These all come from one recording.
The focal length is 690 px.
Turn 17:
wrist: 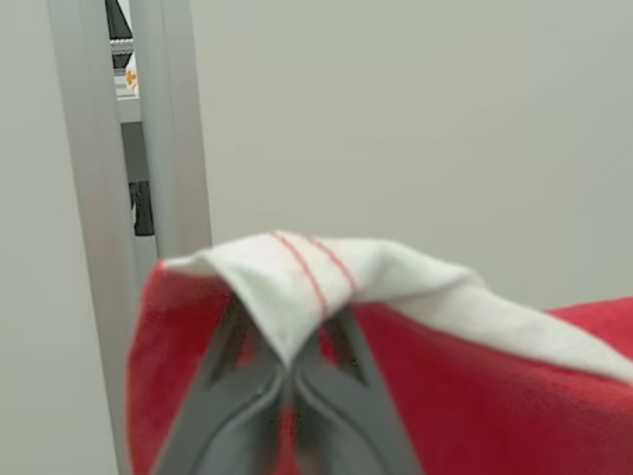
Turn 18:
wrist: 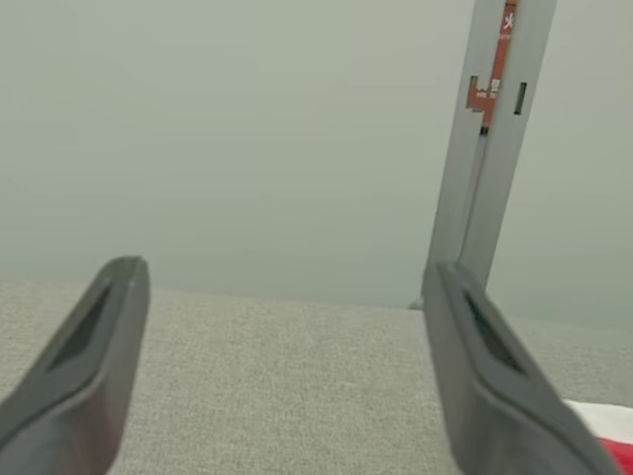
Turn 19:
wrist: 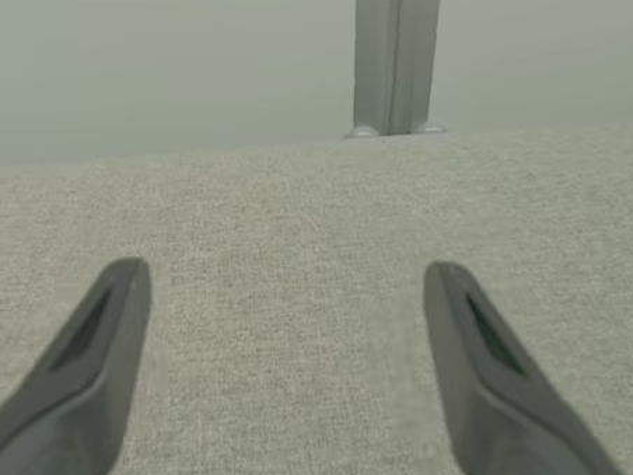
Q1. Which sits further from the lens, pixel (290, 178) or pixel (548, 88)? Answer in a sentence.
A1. Of pixel (548, 88) and pixel (290, 178), the more distant from the viewpoint is pixel (548, 88).

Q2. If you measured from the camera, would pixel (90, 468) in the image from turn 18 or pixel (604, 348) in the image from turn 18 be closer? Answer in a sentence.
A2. Weighing pixel (90, 468) in the image from turn 18 against pixel (604, 348) in the image from turn 18 for camera distance, the nearer is pixel (90, 468) in the image from turn 18.

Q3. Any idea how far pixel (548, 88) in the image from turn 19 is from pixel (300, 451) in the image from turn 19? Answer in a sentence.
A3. A string stretched from pixel (548, 88) in the image from turn 19 to pixel (300, 451) in the image from turn 19 would measure 60.1 centimeters.

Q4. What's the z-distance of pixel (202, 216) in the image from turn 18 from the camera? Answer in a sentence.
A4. In camera coordinates, pixel (202, 216) in the image from turn 18 has a depth of 79.5 centimeters.

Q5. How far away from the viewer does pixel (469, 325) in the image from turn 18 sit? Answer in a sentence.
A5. The z-distance from the camera to pixel (469, 325) in the image from turn 18 is 9.4 centimeters.

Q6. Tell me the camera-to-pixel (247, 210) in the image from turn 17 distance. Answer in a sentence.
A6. Pixel (247, 210) in the image from turn 17 sits 46.6 centimeters from the camera.

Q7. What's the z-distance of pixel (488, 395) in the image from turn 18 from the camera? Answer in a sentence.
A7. Pixel (488, 395) in the image from turn 18 sits 8.3 centimeters from the camera.

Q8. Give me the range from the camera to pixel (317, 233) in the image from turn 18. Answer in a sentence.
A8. The camera is separated from pixel (317, 233) in the image from turn 18 by 80.8 centimeters.

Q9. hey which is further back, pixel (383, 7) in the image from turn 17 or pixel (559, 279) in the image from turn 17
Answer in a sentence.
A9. Between pixel (383, 7) in the image from turn 17 and pixel (559, 279) in the image from turn 17, the one lying at greater depth is pixel (559, 279) in the image from turn 17.

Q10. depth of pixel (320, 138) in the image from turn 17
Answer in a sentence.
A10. Looking through the camera, pixel (320, 138) in the image from turn 17 is about 48.1 centimeters away.

